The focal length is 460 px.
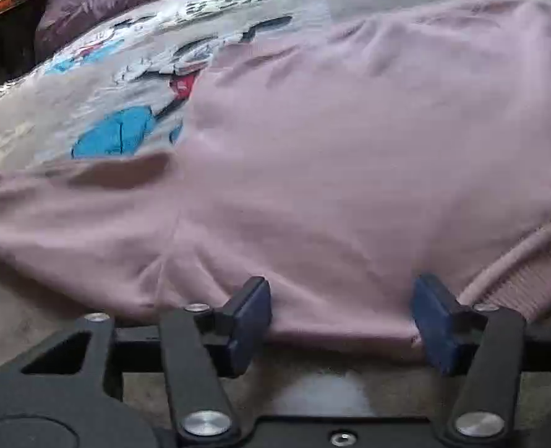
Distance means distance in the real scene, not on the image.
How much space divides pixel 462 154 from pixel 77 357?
17.7cm

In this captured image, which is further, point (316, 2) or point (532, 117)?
point (316, 2)

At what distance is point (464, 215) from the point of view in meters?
0.168

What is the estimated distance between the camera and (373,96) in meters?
0.261

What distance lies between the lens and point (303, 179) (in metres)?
0.214

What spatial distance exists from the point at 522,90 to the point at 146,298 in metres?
0.220

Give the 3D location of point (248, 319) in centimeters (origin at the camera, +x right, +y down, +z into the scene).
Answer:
(-0.7, 2.5, 11.7)

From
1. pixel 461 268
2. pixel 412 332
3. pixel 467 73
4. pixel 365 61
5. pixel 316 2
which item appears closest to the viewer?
pixel 412 332

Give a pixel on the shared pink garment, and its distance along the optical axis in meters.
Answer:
(404, 130), 0.224 meters

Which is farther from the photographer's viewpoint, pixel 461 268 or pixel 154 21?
pixel 154 21

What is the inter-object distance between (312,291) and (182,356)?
0.088m

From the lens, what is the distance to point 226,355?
0.316 feet

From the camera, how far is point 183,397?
69 mm

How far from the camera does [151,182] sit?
0.253 metres

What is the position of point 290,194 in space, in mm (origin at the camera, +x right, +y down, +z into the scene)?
(7, -13, 209)

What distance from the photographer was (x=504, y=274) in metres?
0.142

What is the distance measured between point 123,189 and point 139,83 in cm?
25.1

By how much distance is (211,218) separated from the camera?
20.9 centimetres
